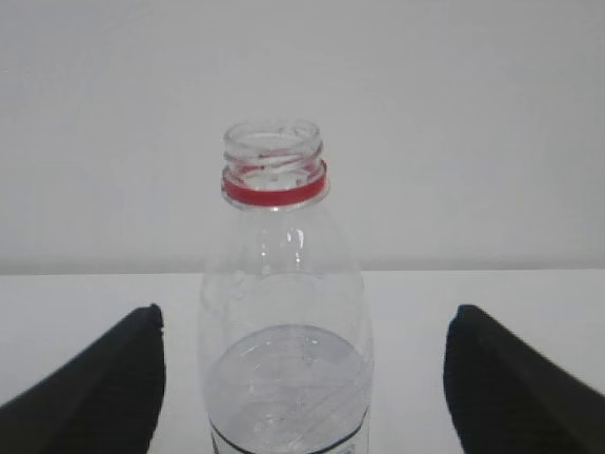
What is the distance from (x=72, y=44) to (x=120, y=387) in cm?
37.0

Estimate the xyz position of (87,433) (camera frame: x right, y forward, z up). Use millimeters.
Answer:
(-32, 79, -31)

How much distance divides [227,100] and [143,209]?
128 millimetres

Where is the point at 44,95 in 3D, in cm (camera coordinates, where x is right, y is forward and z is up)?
(-20.4, 41.1, 10.4)

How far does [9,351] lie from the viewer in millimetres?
397

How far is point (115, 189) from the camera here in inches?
17.76

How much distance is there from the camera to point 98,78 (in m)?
0.40

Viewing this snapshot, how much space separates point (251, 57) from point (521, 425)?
0.36 metres

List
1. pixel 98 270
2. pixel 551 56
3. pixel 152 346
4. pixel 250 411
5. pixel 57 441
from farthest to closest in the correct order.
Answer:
pixel 98 270 → pixel 551 56 → pixel 250 411 → pixel 152 346 → pixel 57 441

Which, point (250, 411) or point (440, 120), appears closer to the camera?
point (250, 411)

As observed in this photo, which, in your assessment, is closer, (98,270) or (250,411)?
(250,411)

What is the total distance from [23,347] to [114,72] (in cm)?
22.2

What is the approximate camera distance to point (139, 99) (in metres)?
0.41

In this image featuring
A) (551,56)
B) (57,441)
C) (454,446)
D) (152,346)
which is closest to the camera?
(57,441)

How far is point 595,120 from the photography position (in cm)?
41.2

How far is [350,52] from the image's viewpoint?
39.0 centimetres

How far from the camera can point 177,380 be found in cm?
36.5

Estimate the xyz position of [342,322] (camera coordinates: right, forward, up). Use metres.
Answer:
(0.032, 0.413, -0.076)

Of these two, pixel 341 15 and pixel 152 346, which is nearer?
pixel 152 346

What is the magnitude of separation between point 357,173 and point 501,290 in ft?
0.52

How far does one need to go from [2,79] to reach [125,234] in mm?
157

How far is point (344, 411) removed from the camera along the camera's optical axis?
0.17 m

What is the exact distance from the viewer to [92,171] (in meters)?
0.44
